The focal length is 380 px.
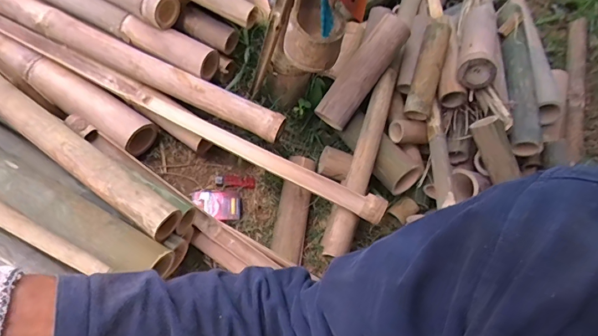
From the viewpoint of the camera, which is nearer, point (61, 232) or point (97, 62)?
point (61, 232)

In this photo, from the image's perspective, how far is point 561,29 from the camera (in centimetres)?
117.9

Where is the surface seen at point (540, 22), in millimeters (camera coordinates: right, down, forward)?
(717, -433, 1130)

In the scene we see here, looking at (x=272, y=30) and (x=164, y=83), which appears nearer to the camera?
(x=272, y=30)

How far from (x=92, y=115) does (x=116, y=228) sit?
1.011 ft

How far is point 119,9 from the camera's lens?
76.8 centimetres

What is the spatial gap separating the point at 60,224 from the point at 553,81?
102.9cm

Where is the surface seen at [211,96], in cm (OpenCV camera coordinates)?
(-16.5, -13.6, 72.9)

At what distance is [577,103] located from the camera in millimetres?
982

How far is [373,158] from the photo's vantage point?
744 millimetres

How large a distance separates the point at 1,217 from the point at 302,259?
1.673ft

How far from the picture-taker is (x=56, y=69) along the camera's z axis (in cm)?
76.9

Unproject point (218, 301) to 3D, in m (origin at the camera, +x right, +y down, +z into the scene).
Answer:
(-0.071, 0.116, 0.337)

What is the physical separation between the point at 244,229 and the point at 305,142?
0.803 ft

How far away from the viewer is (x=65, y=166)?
0.61 meters

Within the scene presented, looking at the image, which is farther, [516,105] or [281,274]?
[516,105]

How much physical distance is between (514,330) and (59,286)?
0.30 m

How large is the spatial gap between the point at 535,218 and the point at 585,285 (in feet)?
0.11

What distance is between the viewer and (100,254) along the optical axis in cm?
53.4

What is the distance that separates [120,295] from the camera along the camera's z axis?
30.1 centimetres

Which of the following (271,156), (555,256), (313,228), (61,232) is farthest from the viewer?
(313,228)

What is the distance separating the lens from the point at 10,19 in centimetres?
80.5

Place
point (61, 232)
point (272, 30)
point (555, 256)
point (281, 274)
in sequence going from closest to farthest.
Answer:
point (555, 256)
point (281, 274)
point (61, 232)
point (272, 30)
